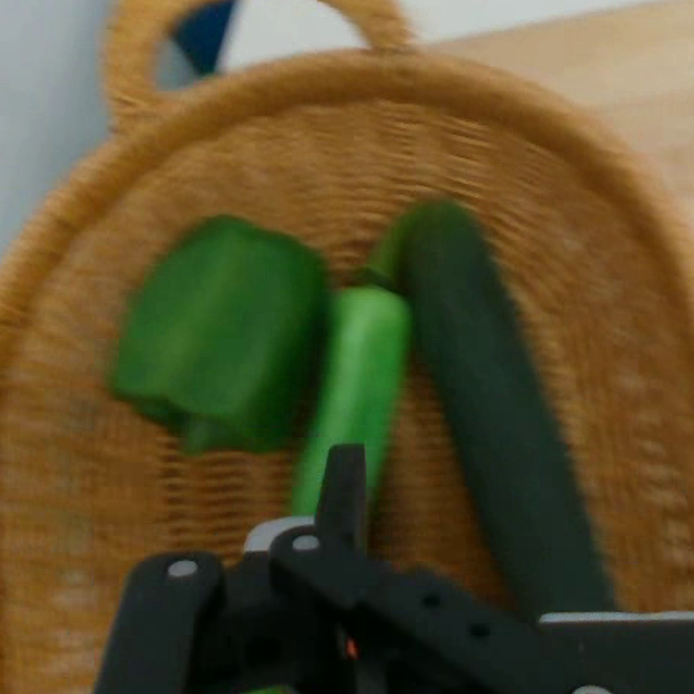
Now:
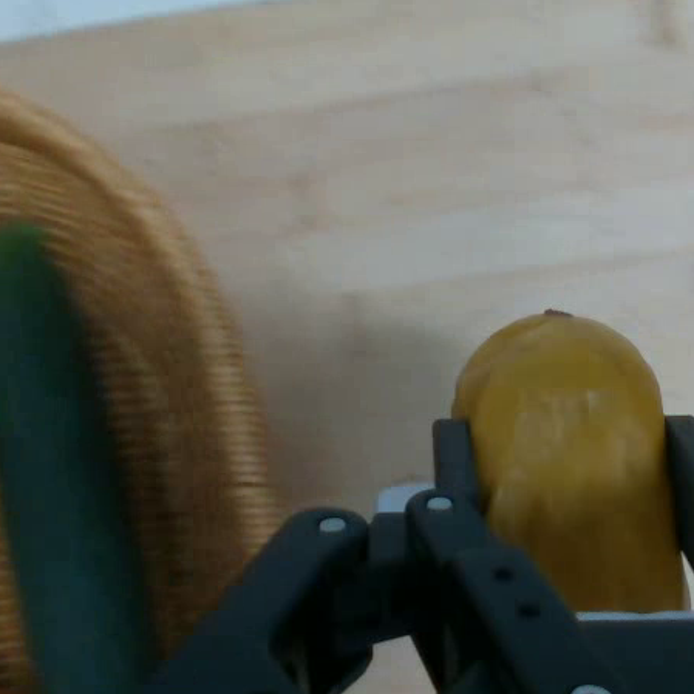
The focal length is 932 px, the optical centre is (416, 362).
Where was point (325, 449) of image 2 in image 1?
out of view
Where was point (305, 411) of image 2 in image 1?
hidden
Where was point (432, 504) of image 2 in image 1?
on the gripper
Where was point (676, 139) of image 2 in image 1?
out of view
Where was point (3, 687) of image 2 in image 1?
hidden
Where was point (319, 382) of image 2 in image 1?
out of view
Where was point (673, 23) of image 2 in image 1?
out of view
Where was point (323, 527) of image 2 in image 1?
on the gripper
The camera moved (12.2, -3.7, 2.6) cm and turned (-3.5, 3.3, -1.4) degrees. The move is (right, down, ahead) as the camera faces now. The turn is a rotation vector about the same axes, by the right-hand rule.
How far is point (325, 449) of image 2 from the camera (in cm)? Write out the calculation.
Match in image 1: out of view, so can't triangulate
Estimated depth ~ 32.9 cm
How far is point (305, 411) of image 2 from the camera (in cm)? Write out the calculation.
Match in image 1: hidden, so can't triangulate
Estimated depth ~ 33.2 cm
